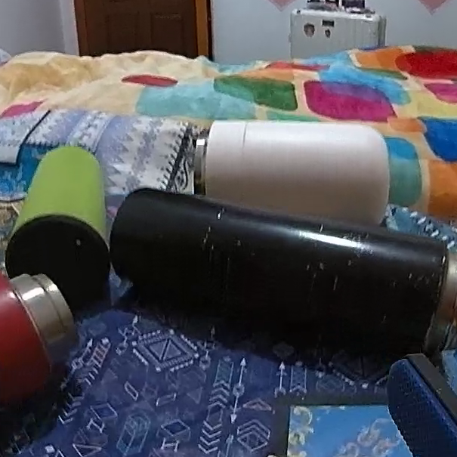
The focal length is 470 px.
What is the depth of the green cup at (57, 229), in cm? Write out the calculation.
Real size: about 5.5 cm
Opposite edges: (14, 229), (105, 229)
Size in pixels = 105 - 14 = 91 px
Distance from the camera = focal length * real size / size in pixels = 470 * 5.5 / 91 = 28.4 cm
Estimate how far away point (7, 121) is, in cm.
71.2
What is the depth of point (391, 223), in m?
0.366
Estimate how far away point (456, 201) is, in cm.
60.1
